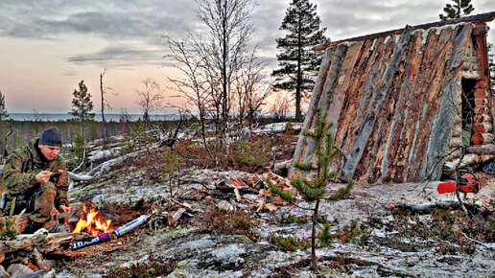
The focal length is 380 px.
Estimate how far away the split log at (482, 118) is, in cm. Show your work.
Edge pixels: (473, 119), (491, 117)
Actual span: about 36.1 cm
Span in pixels = sqrt((491 - 473)^2 + (119 - 117)^2) = 18 px
Depth = focal length * actual span / span in pixels = 380 * 36.1 / 18 = 762.1 cm
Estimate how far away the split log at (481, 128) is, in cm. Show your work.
Edge pixels: (472, 127), (492, 127)
Actual span: about 40.6 cm
Span in pixels = 492 - 472 = 20 px
Depth = focal length * actual span / span in pixels = 380 * 40.6 / 20 = 771.4 cm
